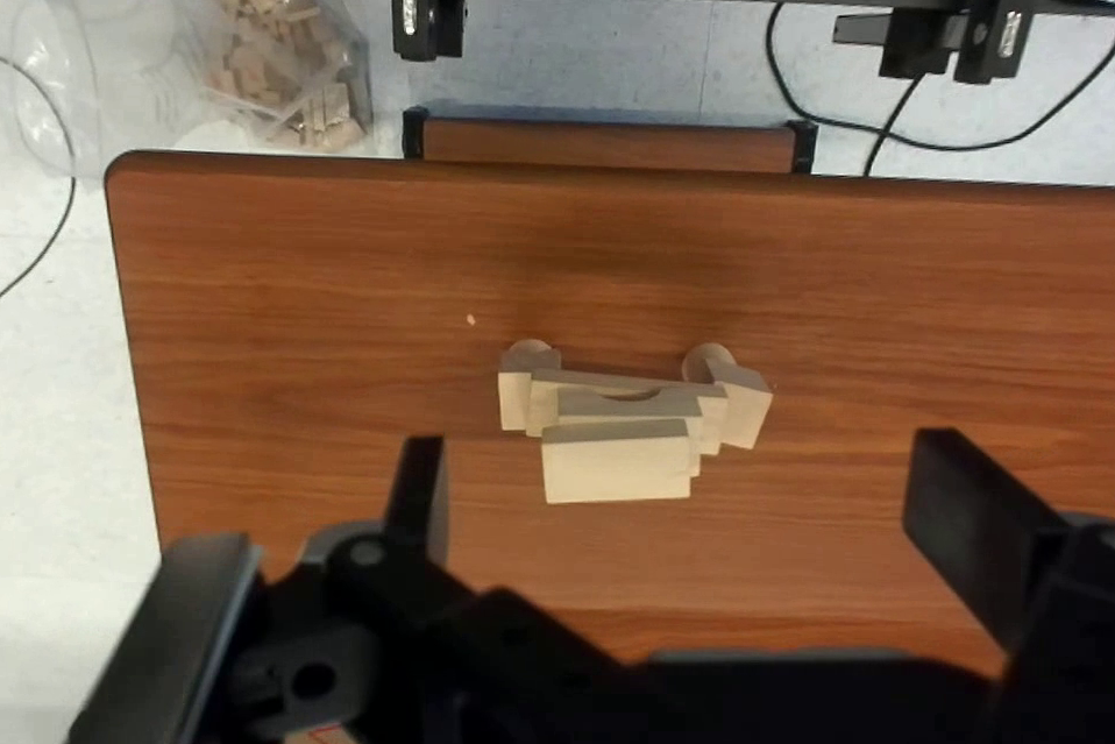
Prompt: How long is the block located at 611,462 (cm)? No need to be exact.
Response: 6cm

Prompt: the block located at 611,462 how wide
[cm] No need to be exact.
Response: 3cm

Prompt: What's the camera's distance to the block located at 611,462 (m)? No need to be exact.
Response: 0.35m

